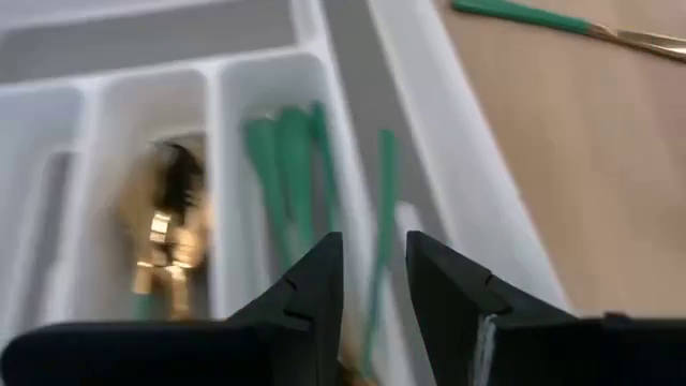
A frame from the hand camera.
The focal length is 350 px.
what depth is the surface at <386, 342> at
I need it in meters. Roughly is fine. 0.16 meters
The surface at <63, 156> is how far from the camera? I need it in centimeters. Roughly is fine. 19 centimeters
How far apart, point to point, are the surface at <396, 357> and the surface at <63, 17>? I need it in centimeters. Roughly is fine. 31 centimeters
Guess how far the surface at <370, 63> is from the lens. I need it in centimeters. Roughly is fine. 23 centimeters
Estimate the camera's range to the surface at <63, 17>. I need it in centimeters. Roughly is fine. 24 centimeters
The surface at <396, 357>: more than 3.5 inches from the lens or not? Yep
